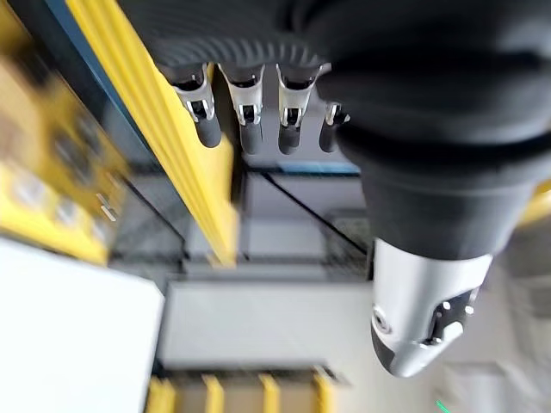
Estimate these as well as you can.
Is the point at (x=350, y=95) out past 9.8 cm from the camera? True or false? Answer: False
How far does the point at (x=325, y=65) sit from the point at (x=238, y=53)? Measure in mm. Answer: 90 mm
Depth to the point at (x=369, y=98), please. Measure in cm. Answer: 6.0 cm
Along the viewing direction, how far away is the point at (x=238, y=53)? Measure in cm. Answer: 6.5 cm
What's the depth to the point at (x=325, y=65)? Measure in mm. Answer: 139 mm
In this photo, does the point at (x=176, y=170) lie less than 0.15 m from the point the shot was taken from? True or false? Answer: False
